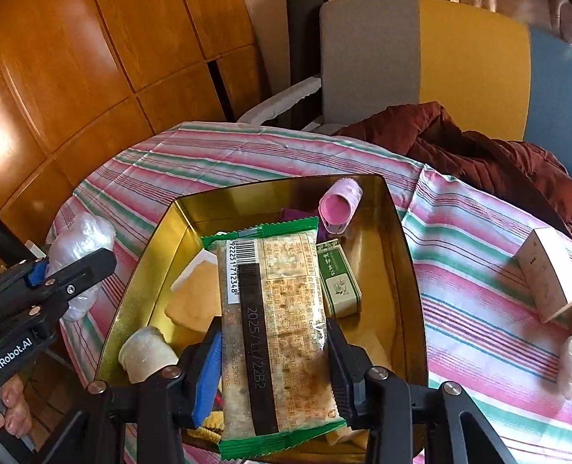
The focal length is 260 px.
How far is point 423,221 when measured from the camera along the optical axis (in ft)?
0.972

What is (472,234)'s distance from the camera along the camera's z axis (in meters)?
0.258

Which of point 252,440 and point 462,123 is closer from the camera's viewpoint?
point 252,440

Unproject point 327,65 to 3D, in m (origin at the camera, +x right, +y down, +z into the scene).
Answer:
(0.161, -0.629, 0.812)

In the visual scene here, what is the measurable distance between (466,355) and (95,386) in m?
0.264

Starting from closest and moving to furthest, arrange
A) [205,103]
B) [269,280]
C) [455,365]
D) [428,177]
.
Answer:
[269,280]
[455,365]
[428,177]
[205,103]

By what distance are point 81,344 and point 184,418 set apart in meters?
0.332

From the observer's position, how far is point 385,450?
41 mm

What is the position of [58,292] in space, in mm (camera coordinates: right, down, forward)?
(-116, 28, 91)

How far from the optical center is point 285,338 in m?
0.099

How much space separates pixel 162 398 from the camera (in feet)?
0.190

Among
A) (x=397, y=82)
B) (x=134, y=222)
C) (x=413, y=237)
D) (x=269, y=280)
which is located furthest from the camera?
(x=397, y=82)

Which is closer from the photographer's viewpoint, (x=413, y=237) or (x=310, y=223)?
(x=310, y=223)

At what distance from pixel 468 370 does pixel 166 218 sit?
1.240 feet

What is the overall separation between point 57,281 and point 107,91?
92.8cm

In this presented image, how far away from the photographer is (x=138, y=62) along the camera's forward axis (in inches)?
27.58

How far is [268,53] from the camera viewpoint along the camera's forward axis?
117.1cm

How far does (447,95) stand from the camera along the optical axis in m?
0.611

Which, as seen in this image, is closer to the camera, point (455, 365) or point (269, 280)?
point (269, 280)

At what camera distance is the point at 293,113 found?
40.39 inches

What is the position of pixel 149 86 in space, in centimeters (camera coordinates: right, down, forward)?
(-51.8, -58.6, 78.4)

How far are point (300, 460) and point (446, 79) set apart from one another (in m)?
0.925

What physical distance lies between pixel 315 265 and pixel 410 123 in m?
0.464
